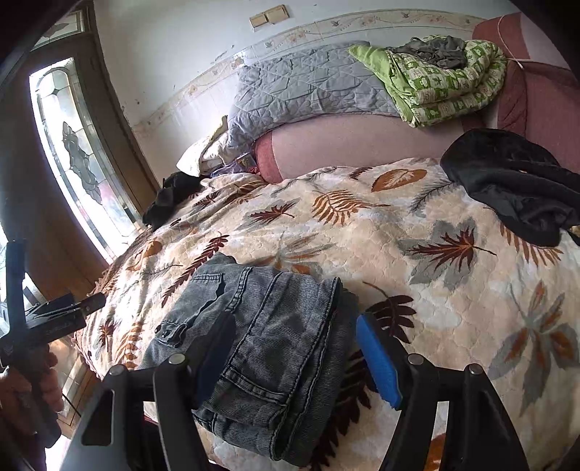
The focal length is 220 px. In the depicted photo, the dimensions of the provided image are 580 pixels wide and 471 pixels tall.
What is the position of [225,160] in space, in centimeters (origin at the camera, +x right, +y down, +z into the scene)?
(-26.1, -36.5, 76.9)

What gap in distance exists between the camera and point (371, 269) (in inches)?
11.34

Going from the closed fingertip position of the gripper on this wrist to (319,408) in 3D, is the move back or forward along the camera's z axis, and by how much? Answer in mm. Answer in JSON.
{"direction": "forward", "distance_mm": 25}

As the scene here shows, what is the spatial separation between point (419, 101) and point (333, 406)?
0.615 metres

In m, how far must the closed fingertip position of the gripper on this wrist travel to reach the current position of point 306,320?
0.092

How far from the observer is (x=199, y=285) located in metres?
0.294

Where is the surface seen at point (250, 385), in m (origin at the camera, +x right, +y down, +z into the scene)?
(-0.038, 0.114, 0.170)

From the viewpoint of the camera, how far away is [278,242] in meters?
0.416

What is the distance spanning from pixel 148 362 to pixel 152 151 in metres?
1.445

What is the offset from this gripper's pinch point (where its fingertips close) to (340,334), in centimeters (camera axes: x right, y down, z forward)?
(4.4, 4.0, 7.5)

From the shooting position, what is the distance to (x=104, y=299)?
46.4 cm

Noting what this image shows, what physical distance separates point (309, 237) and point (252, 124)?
0.521 metres

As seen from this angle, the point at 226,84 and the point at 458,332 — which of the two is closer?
the point at 458,332

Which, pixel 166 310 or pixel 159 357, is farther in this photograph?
pixel 166 310

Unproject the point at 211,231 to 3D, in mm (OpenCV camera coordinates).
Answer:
(-216, -63, 552)

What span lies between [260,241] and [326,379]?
313mm

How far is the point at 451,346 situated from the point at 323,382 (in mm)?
131

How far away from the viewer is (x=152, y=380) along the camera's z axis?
6.2 cm

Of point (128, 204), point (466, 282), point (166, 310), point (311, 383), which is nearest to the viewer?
point (311, 383)

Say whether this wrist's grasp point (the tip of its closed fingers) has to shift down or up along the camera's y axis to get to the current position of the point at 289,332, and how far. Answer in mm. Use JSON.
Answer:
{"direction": "down", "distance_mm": 38}

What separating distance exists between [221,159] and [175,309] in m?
0.677

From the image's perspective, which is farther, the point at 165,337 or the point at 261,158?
the point at 261,158

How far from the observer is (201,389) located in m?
0.067

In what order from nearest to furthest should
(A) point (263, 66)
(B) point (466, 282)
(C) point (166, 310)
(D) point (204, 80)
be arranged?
1. (B) point (466, 282)
2. (C) point (166, 310)
3. (A) point (263, 66)
4. (D) point (204, 80)

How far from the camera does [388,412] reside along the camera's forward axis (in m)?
0.146

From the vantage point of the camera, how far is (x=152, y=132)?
41.36 inches

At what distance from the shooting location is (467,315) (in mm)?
180
